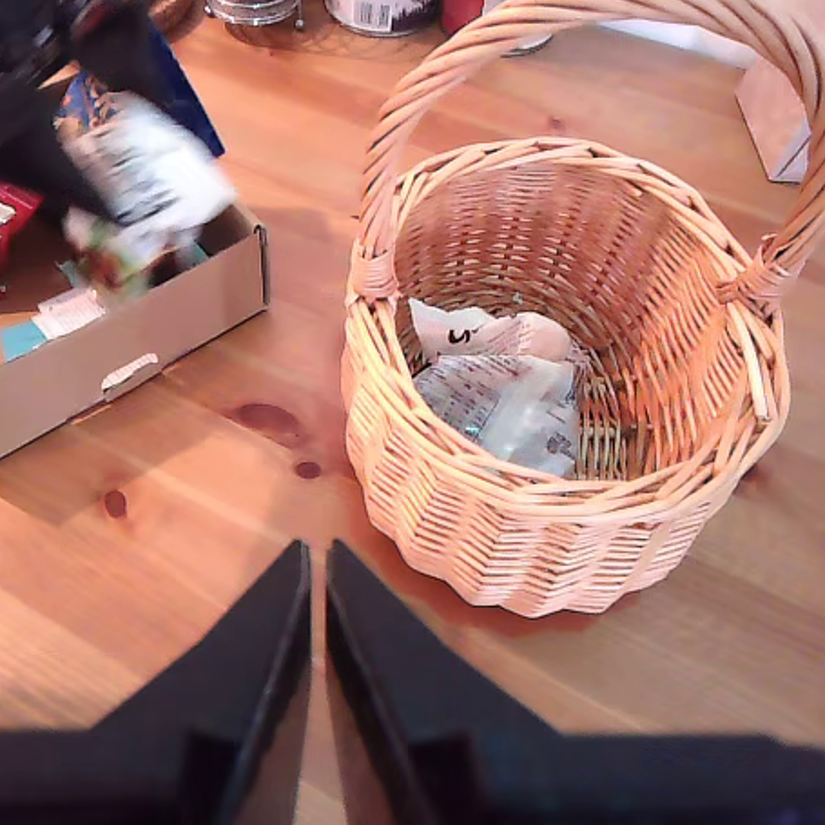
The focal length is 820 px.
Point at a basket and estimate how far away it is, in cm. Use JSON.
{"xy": [572, 231], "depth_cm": 43.5}
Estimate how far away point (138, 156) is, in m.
0.452
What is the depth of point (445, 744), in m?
0.063
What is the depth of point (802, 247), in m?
0.297
